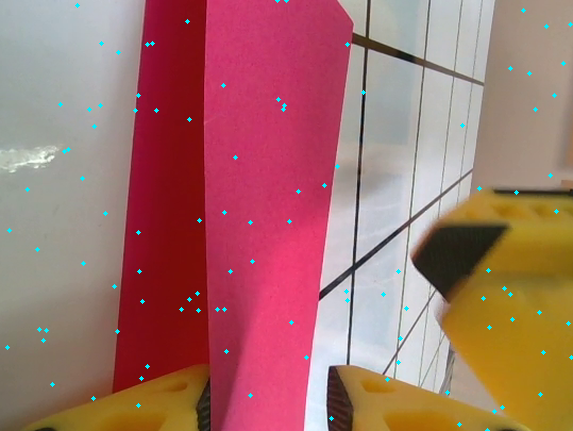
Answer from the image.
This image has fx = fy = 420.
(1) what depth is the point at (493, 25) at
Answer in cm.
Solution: 55.1cm
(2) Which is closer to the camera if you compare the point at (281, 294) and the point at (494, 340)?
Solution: the point at (494, 340)
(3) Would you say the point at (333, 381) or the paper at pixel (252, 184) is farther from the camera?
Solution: the paper at pixel (252, 184)
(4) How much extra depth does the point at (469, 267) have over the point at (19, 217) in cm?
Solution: 6.1cm
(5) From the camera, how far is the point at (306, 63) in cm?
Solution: 13.1cm
